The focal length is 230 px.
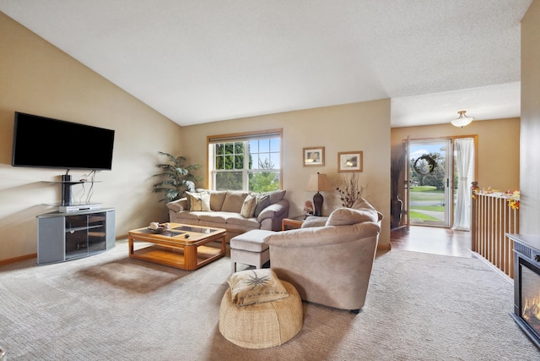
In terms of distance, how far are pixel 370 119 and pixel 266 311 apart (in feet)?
11.3

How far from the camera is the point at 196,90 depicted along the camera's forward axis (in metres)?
4.13

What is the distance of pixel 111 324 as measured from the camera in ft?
5.79

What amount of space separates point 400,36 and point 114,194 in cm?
499

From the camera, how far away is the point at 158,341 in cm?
159

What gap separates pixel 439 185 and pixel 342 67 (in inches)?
166

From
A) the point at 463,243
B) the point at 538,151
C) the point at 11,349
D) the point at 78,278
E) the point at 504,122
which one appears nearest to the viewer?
the point at 11,349

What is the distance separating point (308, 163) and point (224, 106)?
200 centimetres

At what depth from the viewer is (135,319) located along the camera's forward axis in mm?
1832

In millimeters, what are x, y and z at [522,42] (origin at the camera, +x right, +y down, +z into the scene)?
(2490, -1355, 2260)

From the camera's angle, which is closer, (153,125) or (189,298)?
(189,298)

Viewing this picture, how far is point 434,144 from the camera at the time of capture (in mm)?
5496

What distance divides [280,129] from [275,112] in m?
0.36

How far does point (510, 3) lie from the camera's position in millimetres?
2119

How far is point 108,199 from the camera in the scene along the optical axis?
4.13 meters

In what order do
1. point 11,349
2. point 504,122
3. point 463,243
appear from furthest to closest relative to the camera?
point 504,122 > point 463,243 > point 11,349

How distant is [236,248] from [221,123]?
3.42 meters

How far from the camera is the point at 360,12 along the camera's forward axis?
92.3 inches

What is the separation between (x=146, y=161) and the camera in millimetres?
4805

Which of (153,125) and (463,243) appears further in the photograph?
(153,125)

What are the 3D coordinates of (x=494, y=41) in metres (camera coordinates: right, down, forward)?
(2.46, -1.52, 2.51)

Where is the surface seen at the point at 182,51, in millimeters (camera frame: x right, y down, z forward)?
(-1240, -1822, 3258)

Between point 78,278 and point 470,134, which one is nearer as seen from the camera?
point 78,278
